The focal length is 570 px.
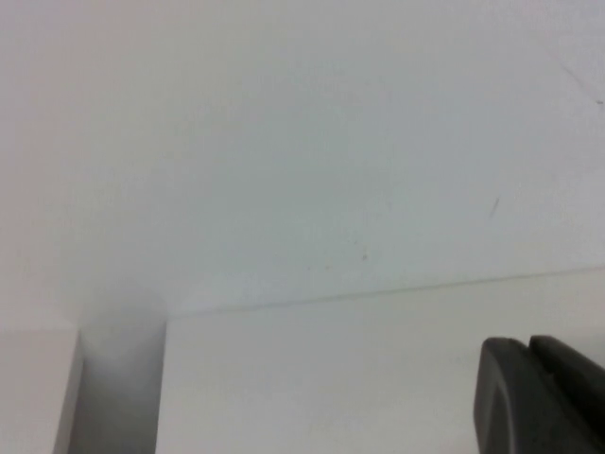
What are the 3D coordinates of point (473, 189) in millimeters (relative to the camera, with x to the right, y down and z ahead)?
(184, -47, 604)

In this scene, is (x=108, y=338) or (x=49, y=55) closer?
(x=49, y=55)

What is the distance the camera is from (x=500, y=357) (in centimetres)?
10.0

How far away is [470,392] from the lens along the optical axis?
487 mm

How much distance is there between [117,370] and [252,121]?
0.303m

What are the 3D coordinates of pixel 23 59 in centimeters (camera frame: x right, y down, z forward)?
(-22.9, -14.6, 47.8)

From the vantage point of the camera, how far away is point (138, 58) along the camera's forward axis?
0.492 metres

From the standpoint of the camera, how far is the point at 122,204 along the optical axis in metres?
0.543

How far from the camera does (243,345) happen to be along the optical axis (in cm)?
55.6

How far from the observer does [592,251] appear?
66.3cm

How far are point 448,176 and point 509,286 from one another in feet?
0.514

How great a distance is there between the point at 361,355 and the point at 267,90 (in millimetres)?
261

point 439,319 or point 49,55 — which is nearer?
point 49,55

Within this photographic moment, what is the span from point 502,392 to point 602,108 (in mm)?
590

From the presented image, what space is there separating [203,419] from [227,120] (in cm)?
26.3

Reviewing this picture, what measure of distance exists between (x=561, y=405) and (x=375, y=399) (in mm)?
414

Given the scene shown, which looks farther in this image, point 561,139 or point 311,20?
point 561,139

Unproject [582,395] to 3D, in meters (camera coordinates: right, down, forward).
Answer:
(0.043, 0.025, 0.088)

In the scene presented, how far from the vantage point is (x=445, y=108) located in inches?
22.05

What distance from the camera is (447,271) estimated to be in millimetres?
640

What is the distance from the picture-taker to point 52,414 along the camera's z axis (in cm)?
47.5
